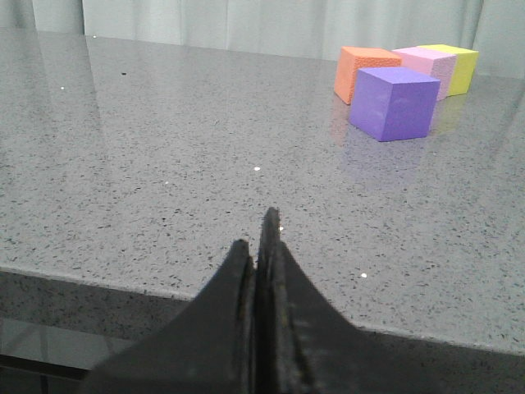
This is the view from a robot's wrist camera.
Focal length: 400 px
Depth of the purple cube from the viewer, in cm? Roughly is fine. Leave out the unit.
39
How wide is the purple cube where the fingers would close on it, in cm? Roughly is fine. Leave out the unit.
8
